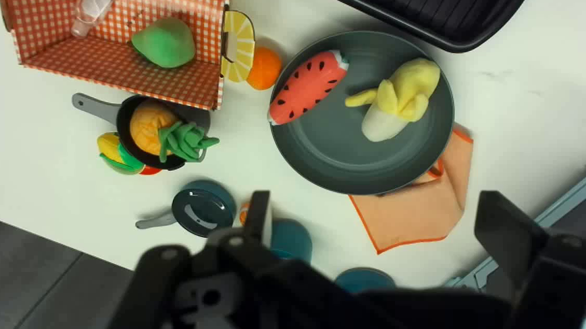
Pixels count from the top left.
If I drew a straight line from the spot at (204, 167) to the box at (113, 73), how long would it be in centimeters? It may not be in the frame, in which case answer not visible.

Approx. 22.0 cm.

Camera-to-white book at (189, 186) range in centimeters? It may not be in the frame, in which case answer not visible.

not visible

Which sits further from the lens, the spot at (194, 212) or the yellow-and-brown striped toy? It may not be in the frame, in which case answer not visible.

not visible

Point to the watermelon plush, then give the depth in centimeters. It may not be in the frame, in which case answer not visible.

(308, 87), 49.6 cm

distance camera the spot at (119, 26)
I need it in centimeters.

Approx. 53.7 cm.

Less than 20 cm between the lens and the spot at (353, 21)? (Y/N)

N.

